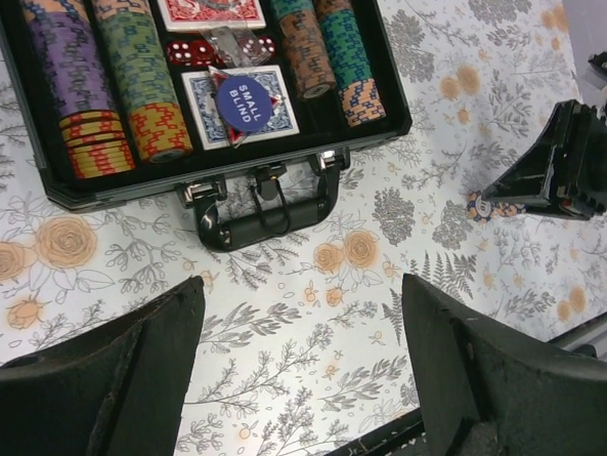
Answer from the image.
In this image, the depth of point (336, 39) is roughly 38 centimeters.
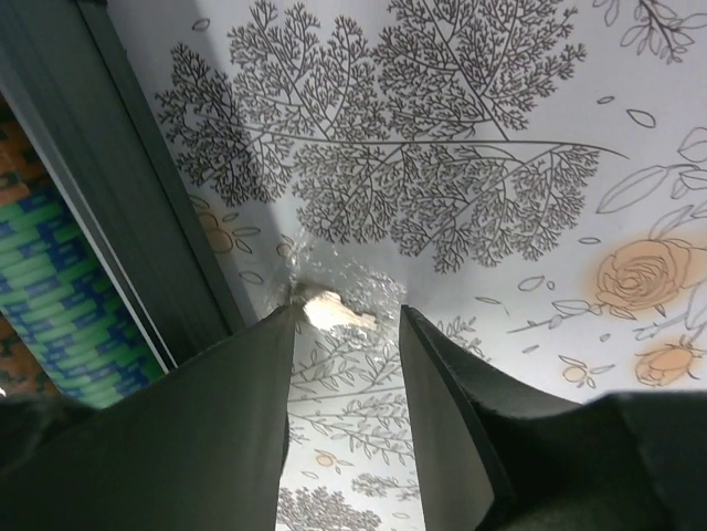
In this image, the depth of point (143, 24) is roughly 12 centimeters.
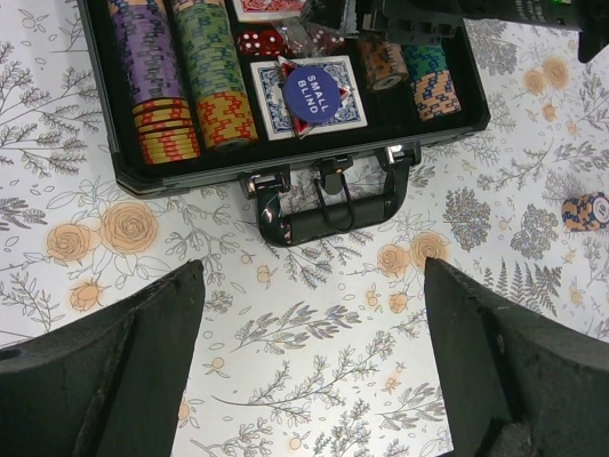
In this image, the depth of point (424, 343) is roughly 41 centimeters.
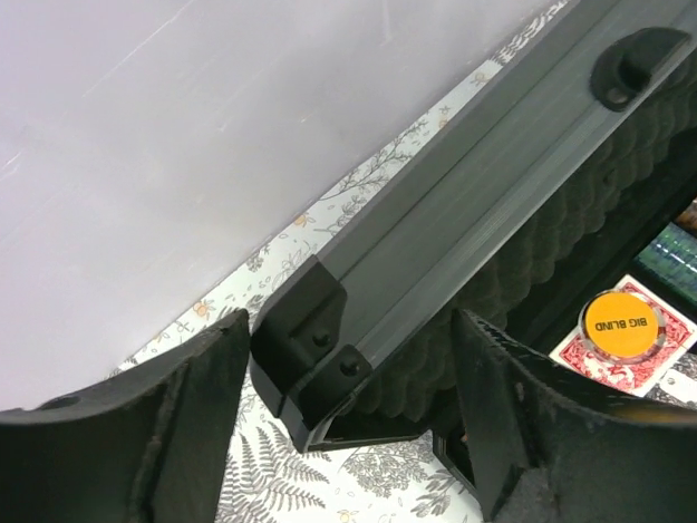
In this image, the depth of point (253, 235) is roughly 44 centimeters.
